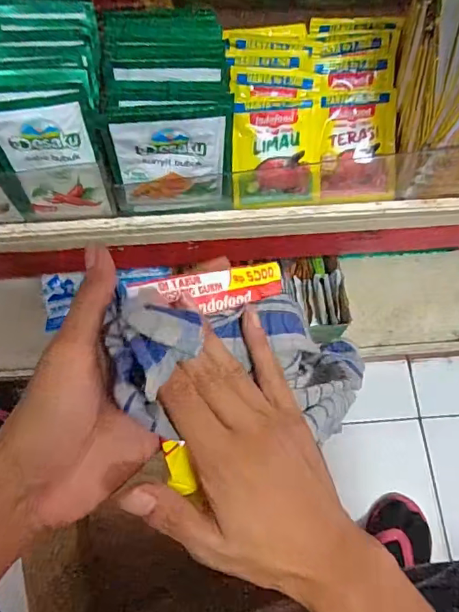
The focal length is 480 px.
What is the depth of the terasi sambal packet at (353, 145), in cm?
36.6
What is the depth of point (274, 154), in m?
0.354
